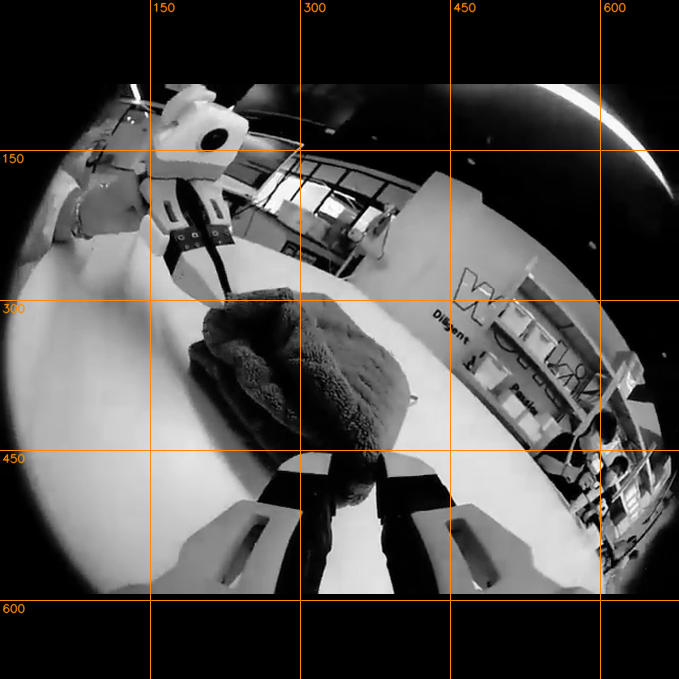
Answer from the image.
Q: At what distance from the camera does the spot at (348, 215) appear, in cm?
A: ~360 centimeters.
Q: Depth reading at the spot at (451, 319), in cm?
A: ~248 centimeters.
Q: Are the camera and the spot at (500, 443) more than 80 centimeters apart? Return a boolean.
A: False
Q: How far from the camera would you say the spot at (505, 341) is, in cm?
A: ~215 centimeters.
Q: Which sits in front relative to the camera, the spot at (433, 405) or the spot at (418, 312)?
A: The spot at (433, 405).
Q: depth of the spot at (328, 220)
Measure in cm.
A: ~270 centimeters.
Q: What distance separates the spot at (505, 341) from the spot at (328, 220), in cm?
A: ~273 centimeters.
